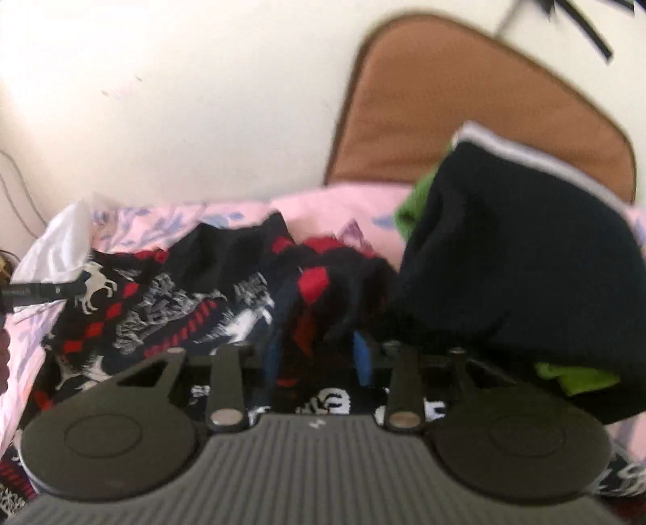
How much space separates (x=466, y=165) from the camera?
0.129 meters

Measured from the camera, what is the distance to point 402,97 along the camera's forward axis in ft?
0.702

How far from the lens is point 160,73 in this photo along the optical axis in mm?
246

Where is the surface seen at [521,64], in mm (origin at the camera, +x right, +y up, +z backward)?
(159, 157, -157)

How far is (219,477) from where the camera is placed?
3.9 centimetres

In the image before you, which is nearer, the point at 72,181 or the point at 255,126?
the point at 255,126

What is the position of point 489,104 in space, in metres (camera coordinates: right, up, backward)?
(0.145, 0.135, -0.199)

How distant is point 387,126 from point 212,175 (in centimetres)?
23.3

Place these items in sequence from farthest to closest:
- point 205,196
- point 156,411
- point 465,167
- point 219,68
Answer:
point 205,196 → point 219,68 → point 465,167 → point 156,411

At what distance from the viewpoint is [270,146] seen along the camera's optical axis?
1.067 feet

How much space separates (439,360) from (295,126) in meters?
0.285

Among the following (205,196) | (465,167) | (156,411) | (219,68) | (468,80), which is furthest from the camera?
(205,196)

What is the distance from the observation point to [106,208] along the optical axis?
431mm

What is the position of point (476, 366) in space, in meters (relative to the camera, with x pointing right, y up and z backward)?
(0.047, -0.030, -0.077)

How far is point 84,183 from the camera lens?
1.313 feet

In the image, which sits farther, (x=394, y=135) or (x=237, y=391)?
(x=394, y=135)

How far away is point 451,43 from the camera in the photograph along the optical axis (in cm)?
16.4

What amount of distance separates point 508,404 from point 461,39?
23.5cm

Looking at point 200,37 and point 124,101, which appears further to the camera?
point 124,101

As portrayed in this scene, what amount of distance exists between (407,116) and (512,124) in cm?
9.9

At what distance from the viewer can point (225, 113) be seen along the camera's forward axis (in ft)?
0.958

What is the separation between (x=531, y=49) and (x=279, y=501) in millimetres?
347

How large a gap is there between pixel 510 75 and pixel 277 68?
210 millimetres
